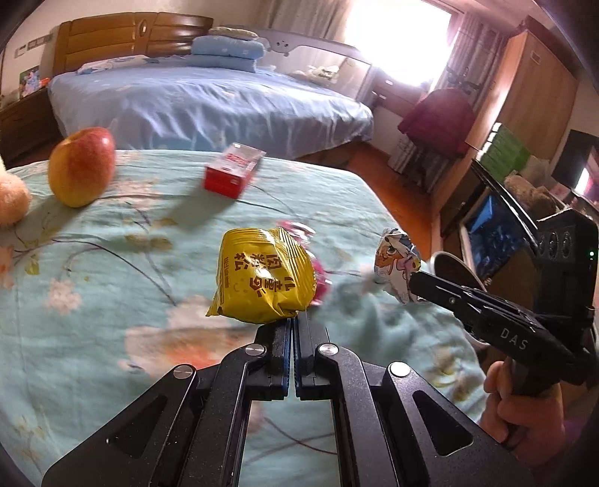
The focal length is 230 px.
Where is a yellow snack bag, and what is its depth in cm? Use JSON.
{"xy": [263, 280], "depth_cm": 9.9}
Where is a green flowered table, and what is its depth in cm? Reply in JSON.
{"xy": [93, 285], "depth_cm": 13.5}
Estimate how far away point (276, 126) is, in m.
0.588
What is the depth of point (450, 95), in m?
1.329
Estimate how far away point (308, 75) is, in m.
1.576
